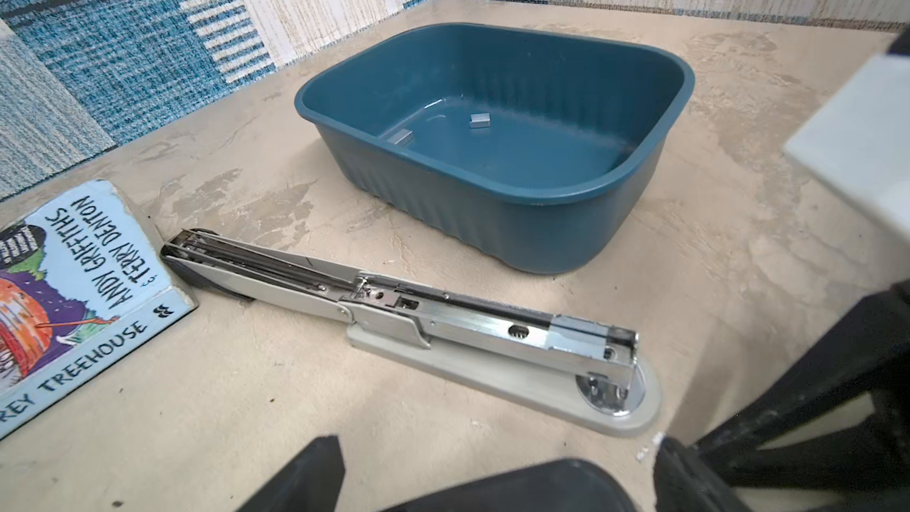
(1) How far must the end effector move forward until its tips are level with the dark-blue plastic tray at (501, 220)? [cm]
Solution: About 10 cm along the axis.
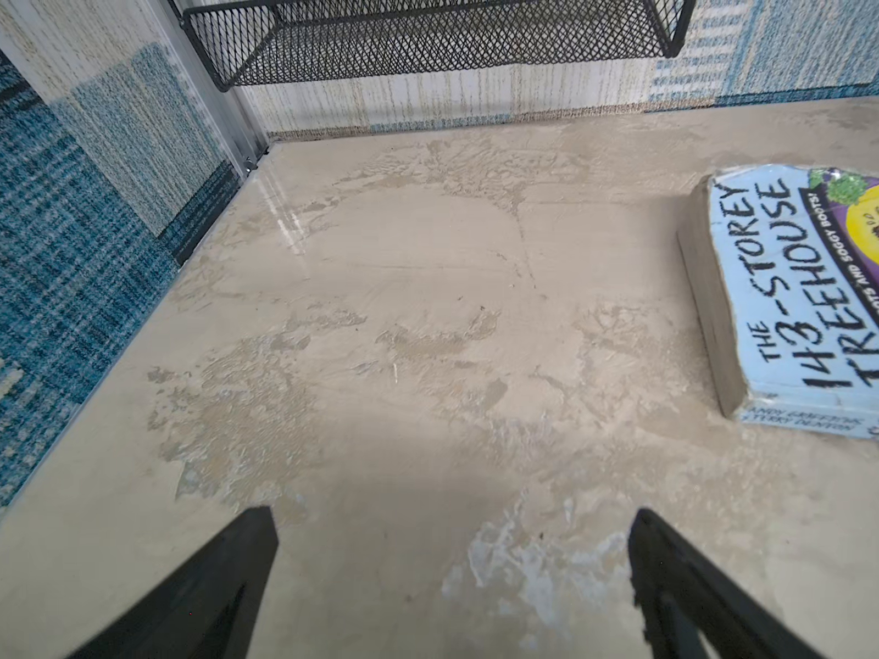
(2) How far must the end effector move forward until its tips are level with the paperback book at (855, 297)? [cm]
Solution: About 9 cm along the axis.
